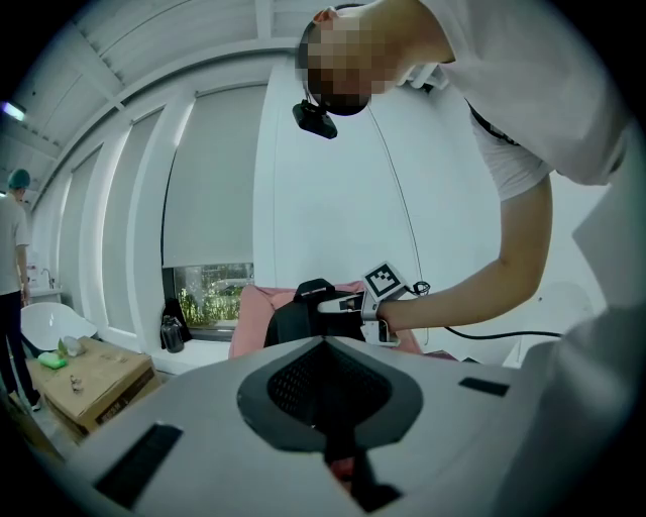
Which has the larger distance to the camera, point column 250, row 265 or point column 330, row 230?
point column 250, row 265
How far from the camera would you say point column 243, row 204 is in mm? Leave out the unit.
853
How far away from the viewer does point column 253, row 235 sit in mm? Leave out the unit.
671
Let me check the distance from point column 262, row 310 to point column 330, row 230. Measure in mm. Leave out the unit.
481
